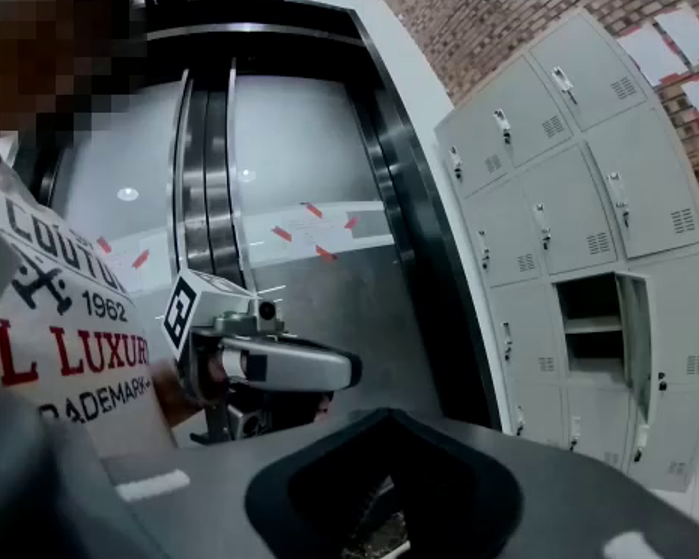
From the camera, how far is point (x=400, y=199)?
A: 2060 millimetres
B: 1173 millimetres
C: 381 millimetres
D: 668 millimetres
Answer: B: 1173 millimetres
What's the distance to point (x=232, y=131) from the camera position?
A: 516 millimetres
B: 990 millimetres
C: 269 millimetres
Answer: B: 990 millimetres
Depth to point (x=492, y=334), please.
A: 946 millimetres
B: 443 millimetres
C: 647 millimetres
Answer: A: 946 millimetres
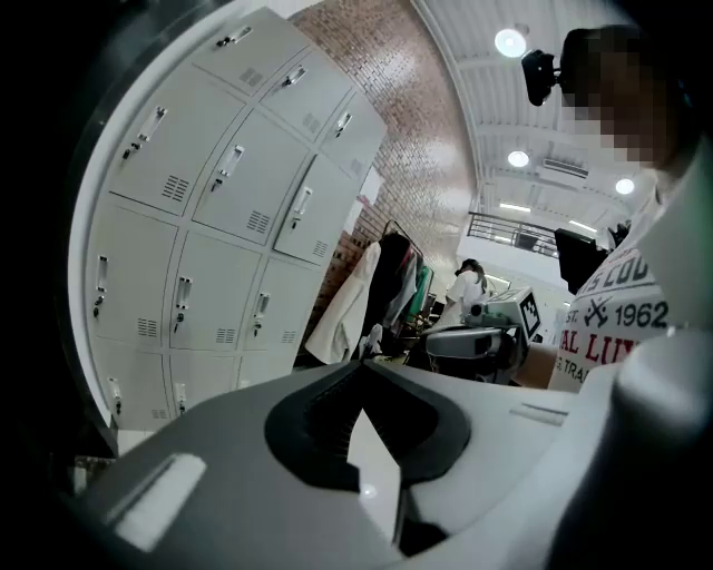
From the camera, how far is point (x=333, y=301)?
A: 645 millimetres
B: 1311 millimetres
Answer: B: 1311 millimetres
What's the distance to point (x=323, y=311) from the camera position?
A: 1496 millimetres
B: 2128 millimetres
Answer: A: 1496 millimetres
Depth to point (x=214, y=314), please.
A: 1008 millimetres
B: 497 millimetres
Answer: B: 497 millimetres
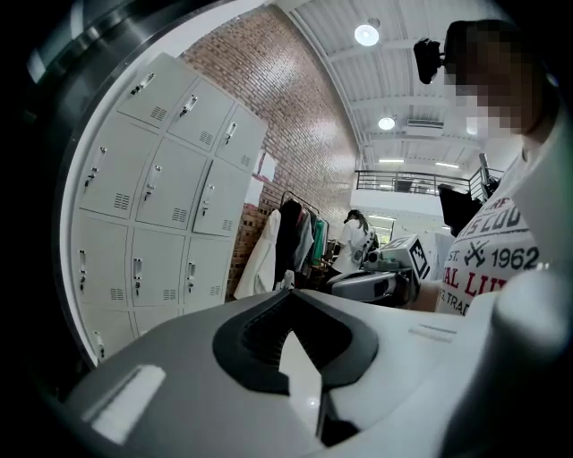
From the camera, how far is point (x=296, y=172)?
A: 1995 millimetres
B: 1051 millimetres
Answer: A: 1995 millimetres
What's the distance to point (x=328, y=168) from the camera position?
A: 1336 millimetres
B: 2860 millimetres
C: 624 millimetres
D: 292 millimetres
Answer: B: 2860 millimetres
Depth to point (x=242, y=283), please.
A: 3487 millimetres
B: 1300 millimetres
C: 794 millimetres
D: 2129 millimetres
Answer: B: 1300 millimetres
